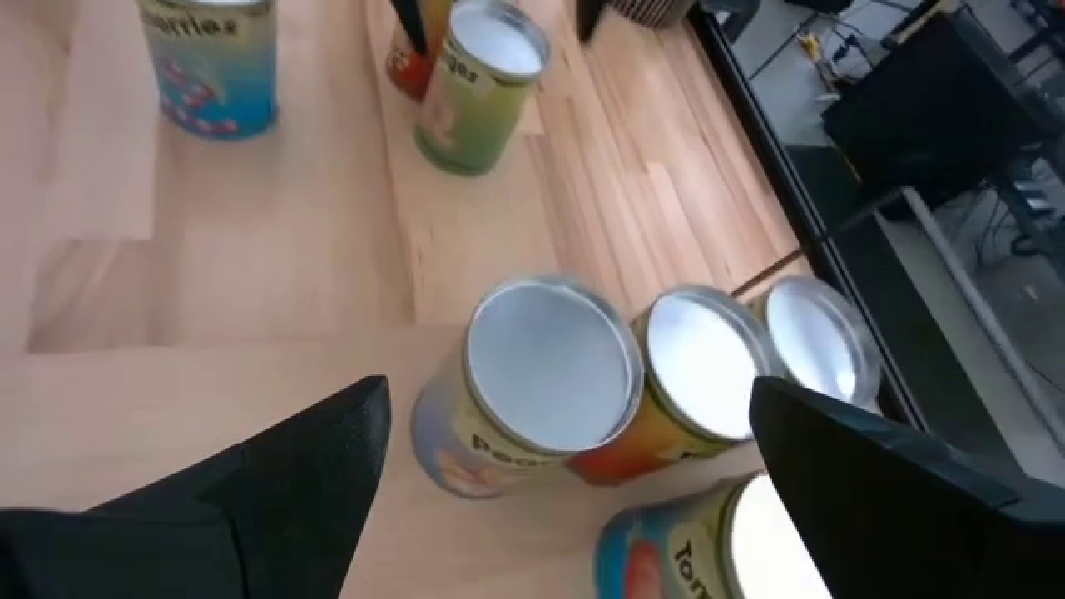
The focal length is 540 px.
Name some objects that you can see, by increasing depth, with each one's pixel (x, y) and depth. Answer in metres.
tin can: [733, 539], 0.188 m
tin can: [543, 371], 0.190 m
tin can: [703, 351], 0.222 m
tin can: [822, 341], 0.252 m
tin can: [215, 60], 0.287 m
tin can: [491, 57], 0.323 m

